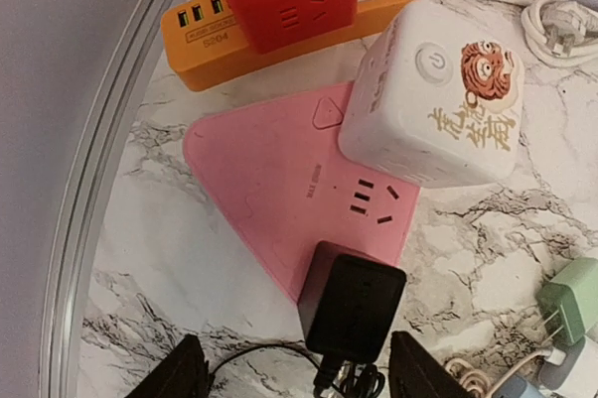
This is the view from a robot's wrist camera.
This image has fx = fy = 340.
Which side of the adapter at (210, 52) is the plug at (517, 394) not on, left or right?
Left
Which direction, left or right in the image, do you nudge the pink power strip at (269, 161) to move it farther from the plug at (517, 394)?
Left
